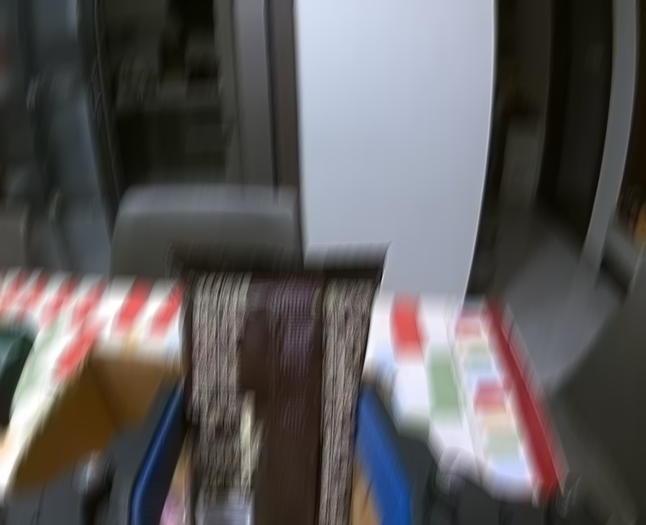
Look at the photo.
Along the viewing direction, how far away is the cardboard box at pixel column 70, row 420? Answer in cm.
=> The camera is 25.8cm from the cardboard box at pixel column 70, row 420.
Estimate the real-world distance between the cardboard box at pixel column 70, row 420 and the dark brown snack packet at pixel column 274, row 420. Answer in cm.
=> About 23.8cm, straight-line.
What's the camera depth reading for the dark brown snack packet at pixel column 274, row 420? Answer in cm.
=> Its depth is about 11.0cm.
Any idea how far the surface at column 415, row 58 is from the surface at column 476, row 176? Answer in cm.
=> That's roughly 41.4cm.
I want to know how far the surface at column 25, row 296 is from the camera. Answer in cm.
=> 62.4cm or so.
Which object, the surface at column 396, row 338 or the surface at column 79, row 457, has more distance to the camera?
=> The surface at column 396, row 338 is the farther one.
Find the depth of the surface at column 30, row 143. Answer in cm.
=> It's roughly 145.3cm from the lens.
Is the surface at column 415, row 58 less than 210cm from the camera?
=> yes
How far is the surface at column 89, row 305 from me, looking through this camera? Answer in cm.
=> 60.9cm or so.
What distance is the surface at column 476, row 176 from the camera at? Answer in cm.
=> 128.7cm from the camera.
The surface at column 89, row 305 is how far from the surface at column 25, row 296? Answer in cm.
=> About 15.6cm apart.
